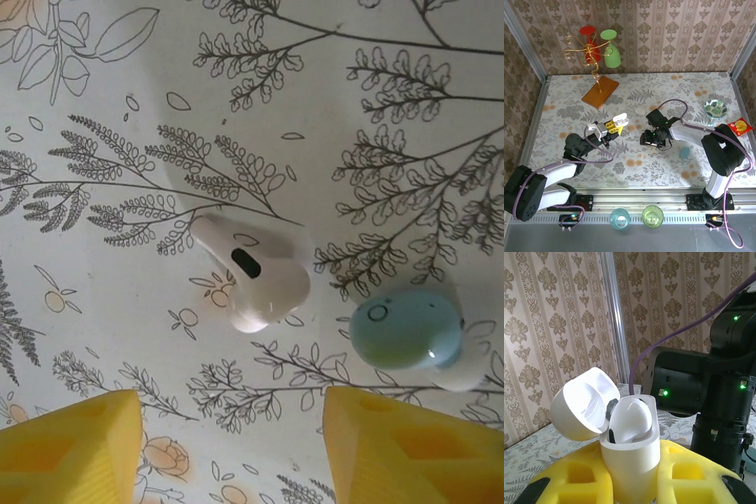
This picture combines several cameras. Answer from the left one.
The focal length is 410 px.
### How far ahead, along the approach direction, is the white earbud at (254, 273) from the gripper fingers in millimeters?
Approximately 9 mm.

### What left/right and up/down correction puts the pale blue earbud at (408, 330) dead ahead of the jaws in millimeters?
36 mm right / 22 mm up.

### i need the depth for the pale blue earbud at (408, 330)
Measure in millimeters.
Approximately 83 mm.

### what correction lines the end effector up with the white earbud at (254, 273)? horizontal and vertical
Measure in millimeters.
5 mm right / 30 mm up.

